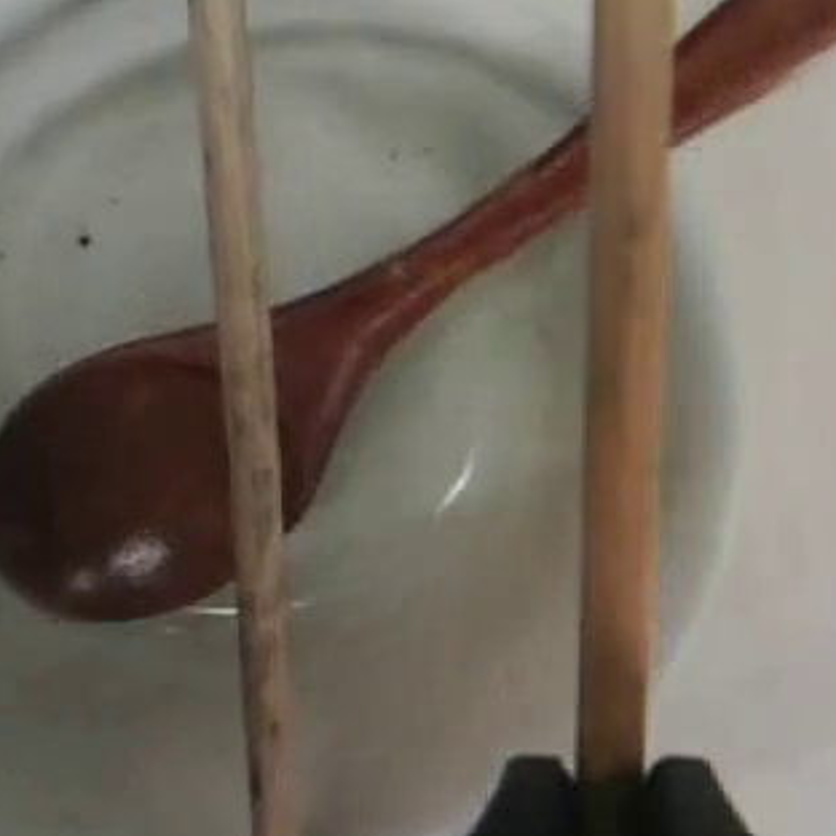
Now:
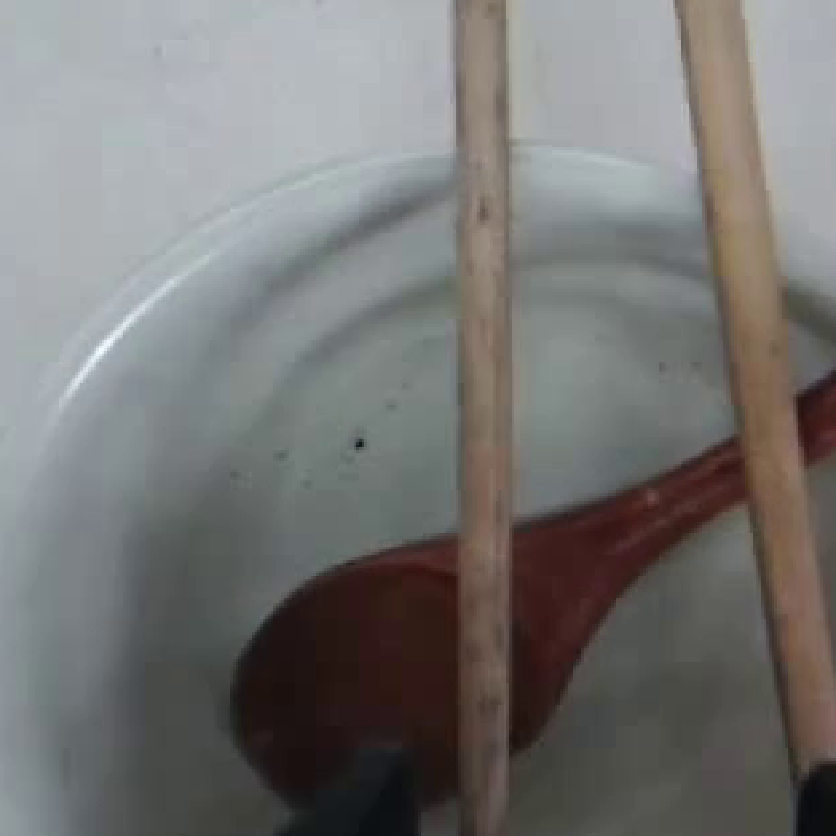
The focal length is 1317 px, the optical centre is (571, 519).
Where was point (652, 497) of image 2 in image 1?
[399, 271]
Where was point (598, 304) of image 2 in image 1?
[326, 82]
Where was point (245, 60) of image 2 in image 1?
out of view
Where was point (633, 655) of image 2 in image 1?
[383, 437]
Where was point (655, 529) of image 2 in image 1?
[405, 300]
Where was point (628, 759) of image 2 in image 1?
[385, 536]
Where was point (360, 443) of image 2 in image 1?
[84, 239]
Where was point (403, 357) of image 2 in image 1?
[124, 143]
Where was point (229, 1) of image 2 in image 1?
out of view
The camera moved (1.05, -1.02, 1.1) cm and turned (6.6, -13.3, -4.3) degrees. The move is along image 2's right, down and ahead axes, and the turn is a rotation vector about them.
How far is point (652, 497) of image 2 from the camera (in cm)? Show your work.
Same point in image 1: (399, 271)
Lens distortion: small
With the camera's turn undone = (399, 271) rotated by (-6.6, 13.3, 4.3) degrees = (720, 426)
Parallax in y = 426 − 497 = -71 px
Pixels from centre = 426 − 519 = -93 px
Depth = (focal length × move down − pixels from centre × move ahead) ÷ parallax = (1317 × (-1.02) − (-93) × 1.1) ÷ (-71) = (-1343.34 − (-102.3)) ÷ (-71) = -1241.04 ÷ (-71) = 17.5 cm
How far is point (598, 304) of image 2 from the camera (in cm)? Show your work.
Same point in image 1: (326, 82)
Lens distortion: small
With the camera's turn undone = (326, 82) rotated by (-6.6, 13.3, 4.3) degrees = (664, 245)
Parallax in x = 664 − 598 = 66 px
Pixels from centre = 664 − 571 = 93 px
Depth = (focal length × move right − pixels from centre × move ahead) ÷ parallax = (1317 × 1.05 − 93 × 1.1) ÷ 66 = (1382.85 − 102.3) ÷ 66 = 1280.55 ÷ 66 = 19.4 cm
